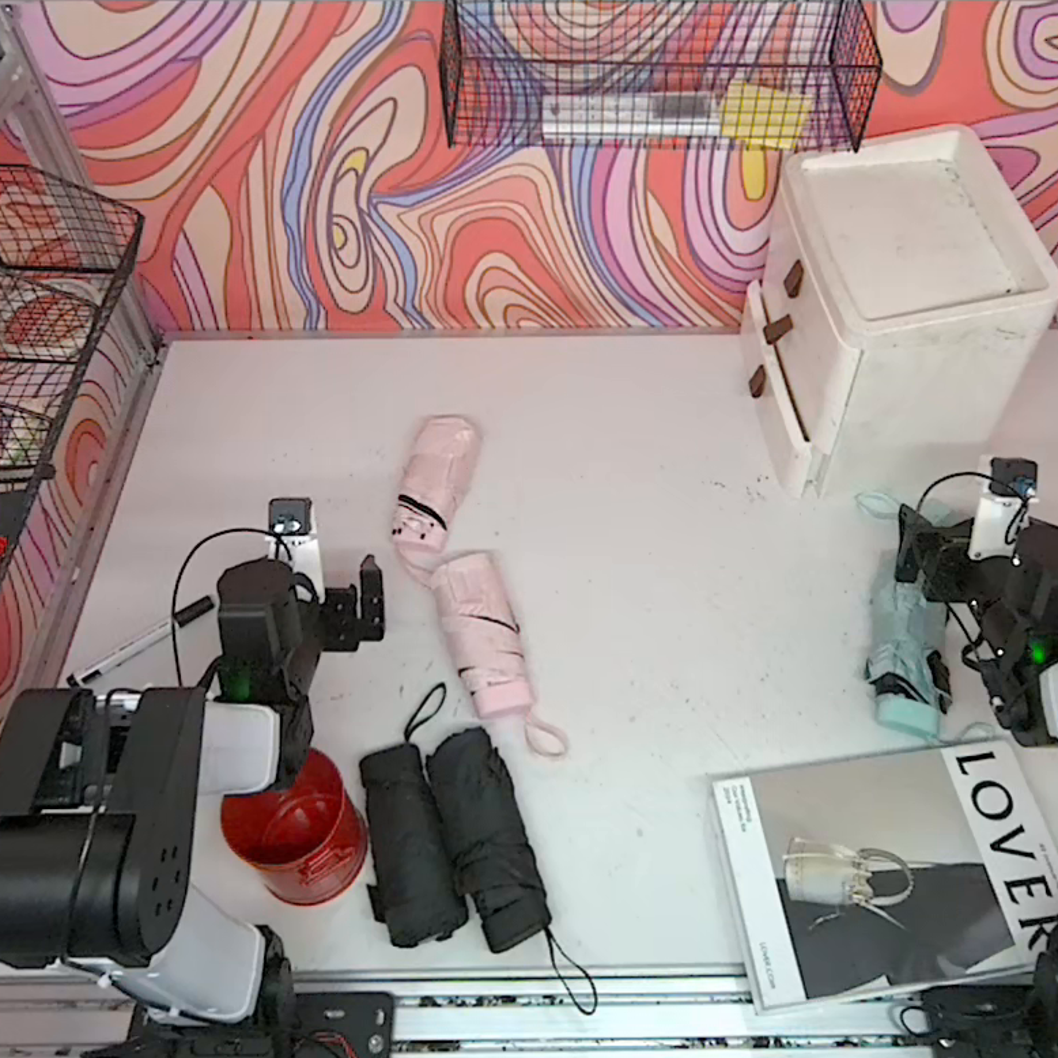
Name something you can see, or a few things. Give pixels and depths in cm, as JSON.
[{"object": "yellow item in basket", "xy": [749, 106], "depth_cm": 92.0}, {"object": "transparent box in basket", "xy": [660, 114], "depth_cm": 83.8}]
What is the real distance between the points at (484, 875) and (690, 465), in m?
0.488
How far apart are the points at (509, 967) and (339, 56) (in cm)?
84.3
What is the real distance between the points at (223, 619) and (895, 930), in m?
0.560
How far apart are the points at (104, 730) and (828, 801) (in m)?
0.568
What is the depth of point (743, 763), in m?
0.892
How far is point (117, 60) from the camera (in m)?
0.987
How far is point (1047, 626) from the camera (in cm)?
75.7
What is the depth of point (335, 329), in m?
1.277
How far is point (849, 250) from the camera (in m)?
0.974
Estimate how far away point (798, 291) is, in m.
1.002
